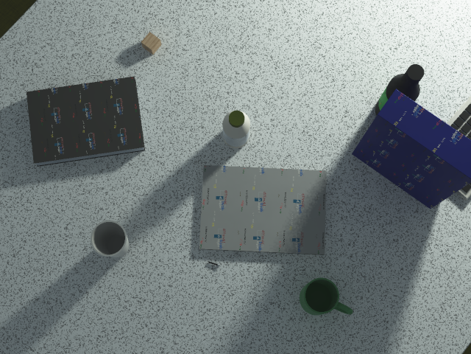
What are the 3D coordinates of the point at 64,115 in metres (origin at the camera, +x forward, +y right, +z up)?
(1.561, -0.344, 0.124)

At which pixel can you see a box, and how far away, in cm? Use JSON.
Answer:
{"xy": [416, 151], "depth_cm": 133.2}

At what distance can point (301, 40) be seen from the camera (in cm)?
162.8

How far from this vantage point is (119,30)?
1.630 metres

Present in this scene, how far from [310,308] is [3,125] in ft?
2.363

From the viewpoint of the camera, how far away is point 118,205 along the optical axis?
155.4 cm

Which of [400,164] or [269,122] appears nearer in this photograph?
[400,164]

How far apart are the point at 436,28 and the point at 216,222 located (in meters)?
0.620

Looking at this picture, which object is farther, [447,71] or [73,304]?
[447,71]

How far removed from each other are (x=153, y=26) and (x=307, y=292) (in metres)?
0.637

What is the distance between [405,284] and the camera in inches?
60.06

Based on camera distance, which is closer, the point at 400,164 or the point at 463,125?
the point at 400,164

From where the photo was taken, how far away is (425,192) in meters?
1.488

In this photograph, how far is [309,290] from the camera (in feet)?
4.979

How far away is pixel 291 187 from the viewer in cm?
155.3

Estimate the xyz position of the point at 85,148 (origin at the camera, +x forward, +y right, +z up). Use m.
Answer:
(1.547, -0.300, 0.056)

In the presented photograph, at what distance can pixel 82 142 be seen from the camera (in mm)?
1550

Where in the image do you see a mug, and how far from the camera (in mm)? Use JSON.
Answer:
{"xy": [321, 298], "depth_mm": 1515}

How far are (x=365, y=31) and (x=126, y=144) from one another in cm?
55.3
